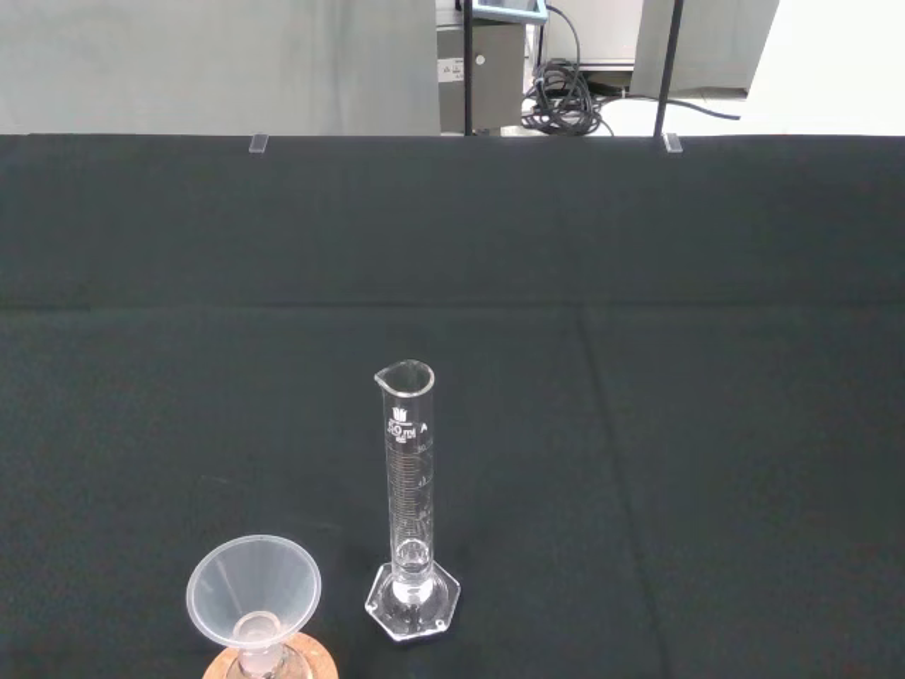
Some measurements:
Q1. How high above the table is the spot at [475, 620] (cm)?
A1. 0.0

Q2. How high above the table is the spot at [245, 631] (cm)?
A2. 10.6

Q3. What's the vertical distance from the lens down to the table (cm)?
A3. 49.6

